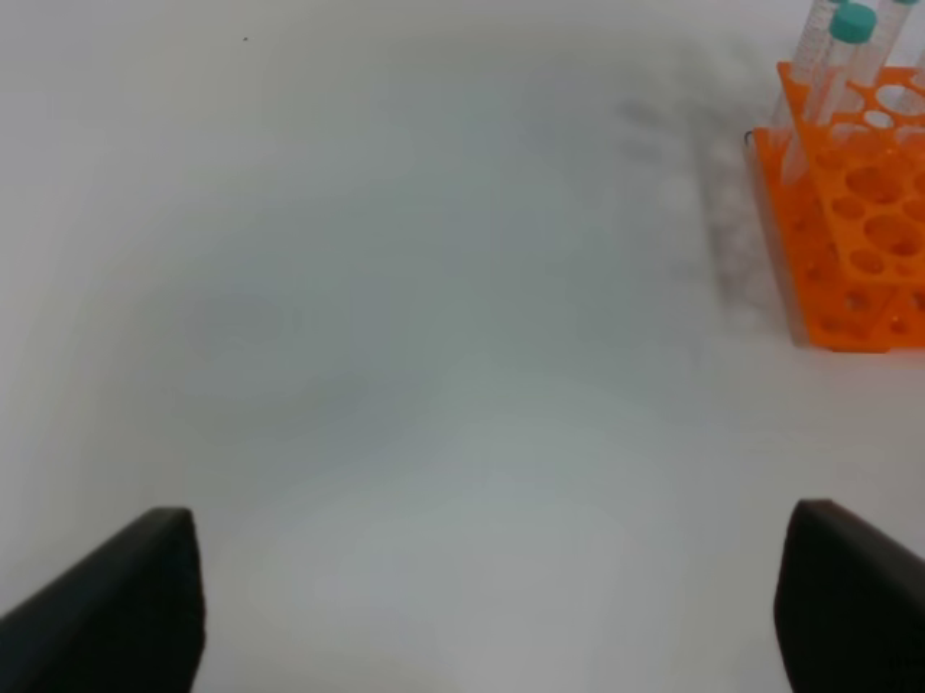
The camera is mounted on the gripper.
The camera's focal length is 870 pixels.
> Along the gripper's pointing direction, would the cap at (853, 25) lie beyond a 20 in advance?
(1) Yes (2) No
2
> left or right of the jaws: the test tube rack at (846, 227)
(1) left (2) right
2
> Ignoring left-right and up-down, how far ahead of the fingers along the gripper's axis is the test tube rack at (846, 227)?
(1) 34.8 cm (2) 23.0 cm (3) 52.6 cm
1
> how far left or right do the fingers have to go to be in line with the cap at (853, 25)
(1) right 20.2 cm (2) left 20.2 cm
1
